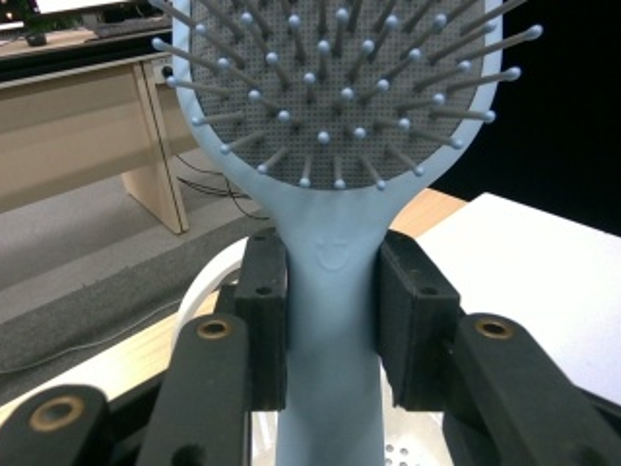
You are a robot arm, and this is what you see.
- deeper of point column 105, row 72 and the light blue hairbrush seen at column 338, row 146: Point column 105, row 72.
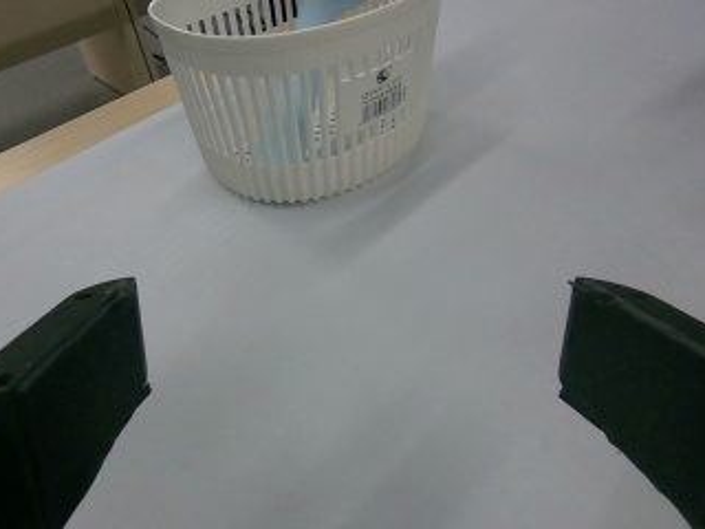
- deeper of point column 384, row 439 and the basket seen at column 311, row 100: The basket seen at column 311, row 100.
